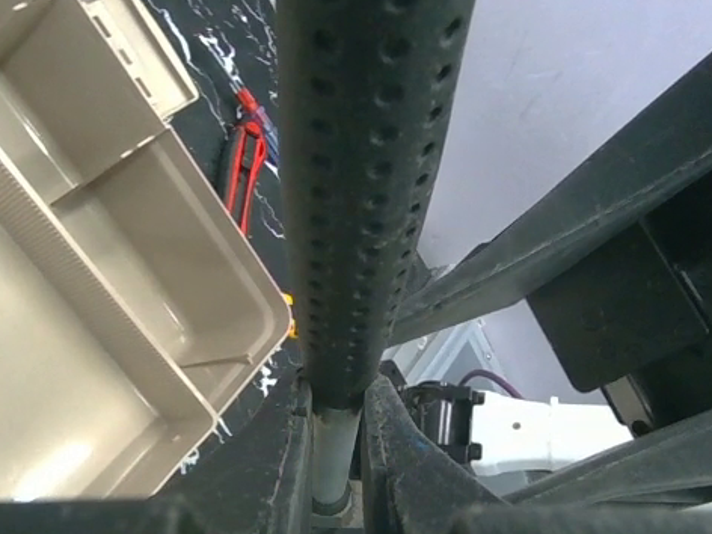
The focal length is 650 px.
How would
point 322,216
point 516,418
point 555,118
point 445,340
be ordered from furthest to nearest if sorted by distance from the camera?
point 445,340
point 555,118
point 516,418
point 322,216

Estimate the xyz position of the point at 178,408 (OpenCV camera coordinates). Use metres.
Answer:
(-0.095, 0.076, 0.344)

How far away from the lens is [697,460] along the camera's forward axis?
0.151 meters

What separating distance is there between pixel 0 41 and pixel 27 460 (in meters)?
0.273

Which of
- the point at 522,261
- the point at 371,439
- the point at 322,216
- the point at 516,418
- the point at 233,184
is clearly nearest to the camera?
the point at 322,216

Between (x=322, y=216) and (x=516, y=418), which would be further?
(x=516, y=418)

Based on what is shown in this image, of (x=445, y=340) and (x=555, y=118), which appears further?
(x=445, y=340)

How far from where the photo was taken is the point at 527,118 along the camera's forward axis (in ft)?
2.318

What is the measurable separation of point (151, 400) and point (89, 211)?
8.13 inches

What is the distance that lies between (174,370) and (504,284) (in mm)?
206

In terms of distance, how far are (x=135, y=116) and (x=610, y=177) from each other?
347 millimetres

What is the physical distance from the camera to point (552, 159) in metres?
0.717

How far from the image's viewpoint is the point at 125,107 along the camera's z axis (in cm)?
43.3

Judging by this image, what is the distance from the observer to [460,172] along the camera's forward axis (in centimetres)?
77.5

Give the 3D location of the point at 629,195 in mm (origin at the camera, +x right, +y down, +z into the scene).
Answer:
(69, -18, 167)

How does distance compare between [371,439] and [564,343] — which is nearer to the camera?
[371,439]

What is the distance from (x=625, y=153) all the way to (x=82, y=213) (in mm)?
422

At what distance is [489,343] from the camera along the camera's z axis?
88.8cm

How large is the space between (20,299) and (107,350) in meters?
0.050

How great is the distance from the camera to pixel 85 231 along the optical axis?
0.488 meters

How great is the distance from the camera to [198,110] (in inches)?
23.63

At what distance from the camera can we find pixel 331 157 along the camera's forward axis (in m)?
0.069

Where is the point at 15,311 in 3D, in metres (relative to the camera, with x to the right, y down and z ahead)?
(-0.167, 0.022, 0.315)
